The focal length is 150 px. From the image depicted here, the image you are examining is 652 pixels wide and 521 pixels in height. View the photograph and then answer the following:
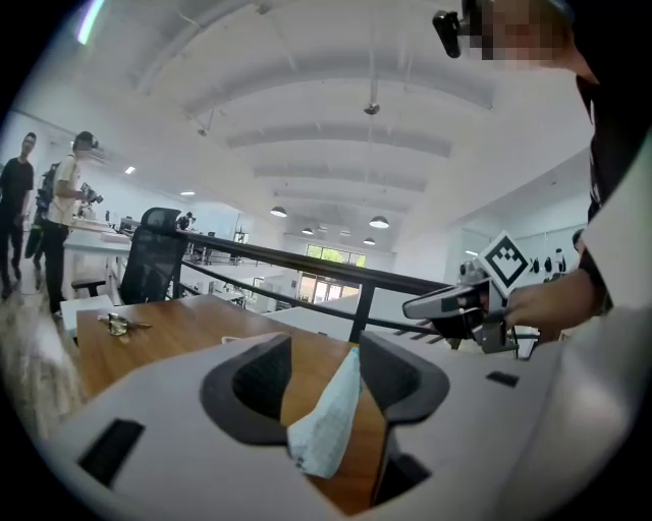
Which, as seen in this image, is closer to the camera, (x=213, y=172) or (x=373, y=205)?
(x=213, y=172)

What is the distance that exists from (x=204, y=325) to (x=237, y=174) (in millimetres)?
5239

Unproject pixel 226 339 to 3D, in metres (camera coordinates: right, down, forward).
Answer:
(-0.202, 0.167, 0.258)

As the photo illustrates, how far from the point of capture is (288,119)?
2502 millimetres

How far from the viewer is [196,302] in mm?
530

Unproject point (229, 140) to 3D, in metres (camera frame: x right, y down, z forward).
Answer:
(-2.655, -3.252, 3.196)

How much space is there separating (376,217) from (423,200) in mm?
1648

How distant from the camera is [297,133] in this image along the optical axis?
289.0 cm

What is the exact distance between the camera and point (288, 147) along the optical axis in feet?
11.048

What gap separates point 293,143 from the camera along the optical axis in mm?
3236

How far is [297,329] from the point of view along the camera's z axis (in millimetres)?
568

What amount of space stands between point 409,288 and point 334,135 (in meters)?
3.492

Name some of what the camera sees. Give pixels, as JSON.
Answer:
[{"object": "pouch", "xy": [331, 417]}]

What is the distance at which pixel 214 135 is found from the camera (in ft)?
9.276

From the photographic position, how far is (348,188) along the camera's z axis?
4.656 meters

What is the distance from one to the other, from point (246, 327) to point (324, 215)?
219.22 inches

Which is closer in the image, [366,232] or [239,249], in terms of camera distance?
[239,249]

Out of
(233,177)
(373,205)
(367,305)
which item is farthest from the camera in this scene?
(373,205)
